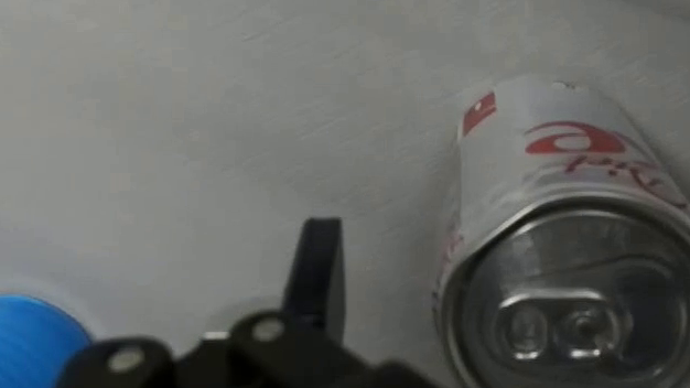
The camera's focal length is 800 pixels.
1. Depth check: which is nearer the camera, point (31,44) or point (651,336)?
I'd say point (651,336).
2. What distance separates the silver can at pixel (579,152) from the camera?
About 0.155 metres from the camera.
3. What's the distance from my viewpoint to point (417,218)?
Approximately 0.259 metres.
4. I need to know: is point (88,378) over 0.07 metres from the camera?
Yes.
5. Distance of point (543,245) from the lens?
Approximately 0.143 metres.
6. I need to know which is nearer the camera, point (95,239) or point (597,55).
Point (597,55) is in front.
